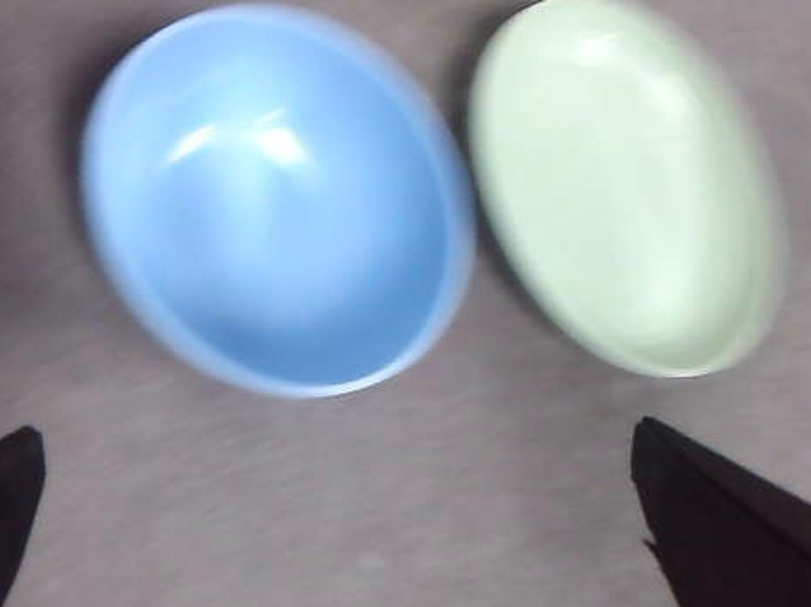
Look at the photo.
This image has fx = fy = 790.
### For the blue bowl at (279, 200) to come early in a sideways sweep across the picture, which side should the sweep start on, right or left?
left

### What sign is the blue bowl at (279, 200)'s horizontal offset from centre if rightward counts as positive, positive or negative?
negative

